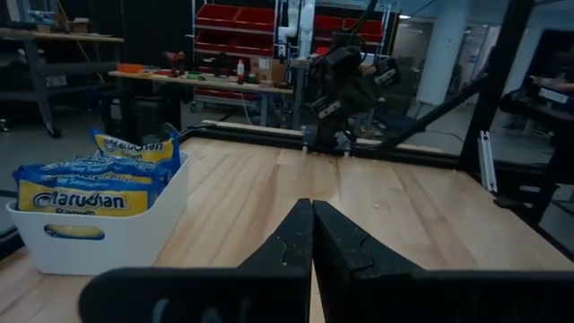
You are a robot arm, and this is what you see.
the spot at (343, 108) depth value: 0.578 meters
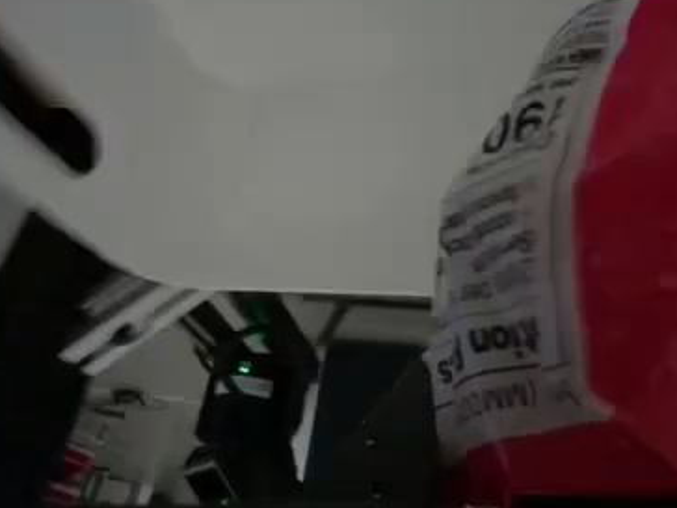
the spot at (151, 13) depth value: 0.221 meters
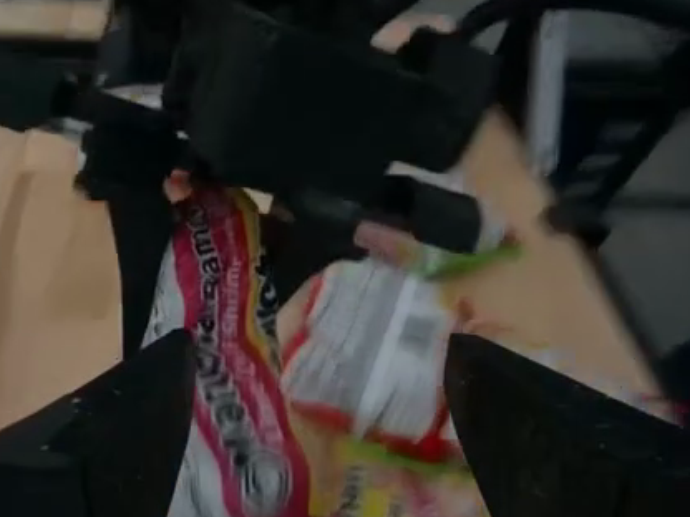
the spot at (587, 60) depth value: 0.647 meters
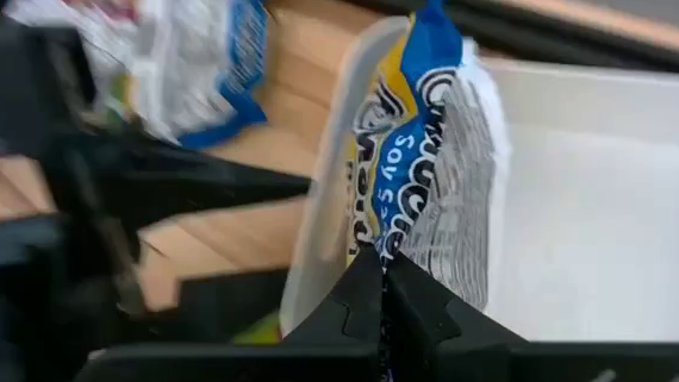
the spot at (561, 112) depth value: 0.200 meters
